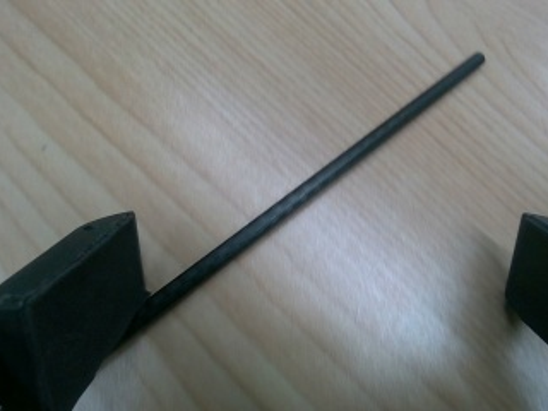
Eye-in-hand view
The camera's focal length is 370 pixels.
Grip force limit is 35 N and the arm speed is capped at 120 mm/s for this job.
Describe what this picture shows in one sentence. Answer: A thin black rod lies diagonally on a light wood-grain surface, with two dark gripper jaws at the left and right edges.
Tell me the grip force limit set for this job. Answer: The grip force limit for this job is 35 N.
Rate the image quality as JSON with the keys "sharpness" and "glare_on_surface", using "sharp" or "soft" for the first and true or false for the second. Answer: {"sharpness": "soft", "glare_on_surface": true}
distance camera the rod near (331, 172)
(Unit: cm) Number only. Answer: 10.5
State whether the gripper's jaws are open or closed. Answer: The gripper's jaws are open, with a wide gap between them.
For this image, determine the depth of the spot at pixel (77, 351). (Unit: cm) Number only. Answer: 6.4
